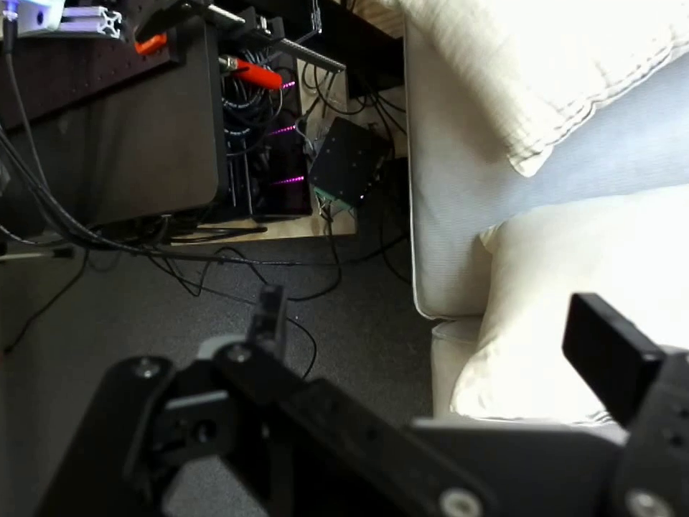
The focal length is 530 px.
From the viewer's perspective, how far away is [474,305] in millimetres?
696

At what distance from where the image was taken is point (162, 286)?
5.125 feet

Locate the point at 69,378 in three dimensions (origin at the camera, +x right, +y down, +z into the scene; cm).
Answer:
(-98.2, 42.8, 183.6)

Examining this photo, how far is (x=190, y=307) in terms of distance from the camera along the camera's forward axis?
4.951 ft

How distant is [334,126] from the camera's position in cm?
99.3

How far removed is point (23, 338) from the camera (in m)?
1.976

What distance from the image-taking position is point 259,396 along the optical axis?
98 mm

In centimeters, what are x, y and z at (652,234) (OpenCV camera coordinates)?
(27.8, -2.2, 49.2)

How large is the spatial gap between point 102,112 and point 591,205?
52.1cm

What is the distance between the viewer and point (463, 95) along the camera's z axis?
69.3cm

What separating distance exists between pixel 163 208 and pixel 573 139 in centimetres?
47.4

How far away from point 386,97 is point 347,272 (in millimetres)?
422

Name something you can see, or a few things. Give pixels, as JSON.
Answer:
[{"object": "seat cushion", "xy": [543, 65]}, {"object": "arm-side cushion", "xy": [600, 287]}]

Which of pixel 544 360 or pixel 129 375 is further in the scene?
pixel 544 360

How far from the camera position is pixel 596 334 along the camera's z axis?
147 millimetres

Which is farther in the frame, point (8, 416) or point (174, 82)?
point (8, 416)

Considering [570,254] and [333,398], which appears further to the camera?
[570,254]

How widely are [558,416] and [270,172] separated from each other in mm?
788
